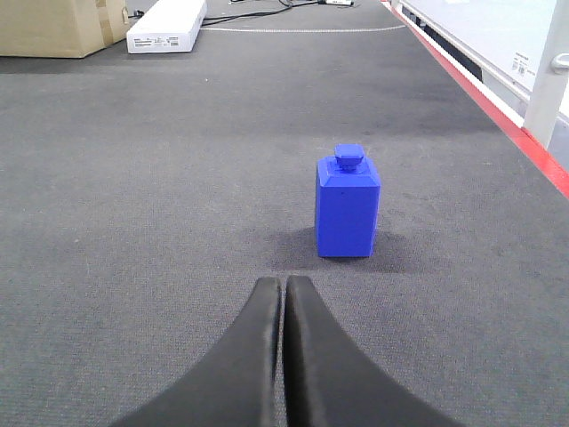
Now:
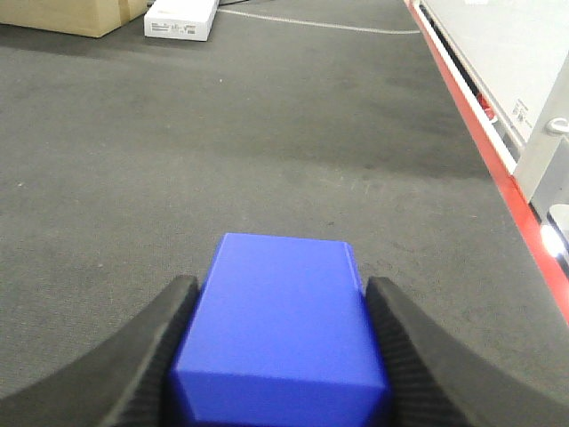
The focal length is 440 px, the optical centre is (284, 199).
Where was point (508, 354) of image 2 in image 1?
[553, 283]
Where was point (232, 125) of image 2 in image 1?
[219, 113]
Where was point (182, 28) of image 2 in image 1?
[165, 41]
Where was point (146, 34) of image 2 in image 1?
[129, 50]
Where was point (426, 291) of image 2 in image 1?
[447, 233]
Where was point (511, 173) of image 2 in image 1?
[521, 125]
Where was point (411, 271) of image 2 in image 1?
[427, 217]
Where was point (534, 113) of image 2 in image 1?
[536, 59]
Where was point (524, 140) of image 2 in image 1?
[529, 89]
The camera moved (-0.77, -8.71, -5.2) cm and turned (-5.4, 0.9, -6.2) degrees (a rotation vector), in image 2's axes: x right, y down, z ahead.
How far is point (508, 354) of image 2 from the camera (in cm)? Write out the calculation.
In image 1: (553, 283)
Lens distortion: small
With the camera's turn undone = (553, 283) rotated by (5.4, -0.9, 6.2) degrees = (531, 267)
Shift in y = 267 - 354 = -87 px
Pixels from centre = 267 - 199 = 68 px
Depth = (focal length * move down - pixels from centre * move ahead) / shift = (440 * (-8.71) - 68 * (-5.2)) / (-87) = (-3832.4 - (-353.6)) / (-87) = -3478.8 / (-87) = 40.0 cm
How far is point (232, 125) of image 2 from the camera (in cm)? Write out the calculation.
In image 1: (219, 113)
Lens distortion: small
With the camera's turn undone = (219, 113) rotated by (5.4, -0.9, 6.2) degrees = (222, 62)
Shift in y = 62 - 125 = -63 px
Pixels from centre = 62 - 199 = -137 px
Depth = (focal length * move down - pixels from centre * move ahead) / shift = (440 * (-8.71) - (-137) * (-5.2)) / (-63) = (-3832.4 - 712.4) / (-63) = -4544.8 / (-63) = 72.1 cm
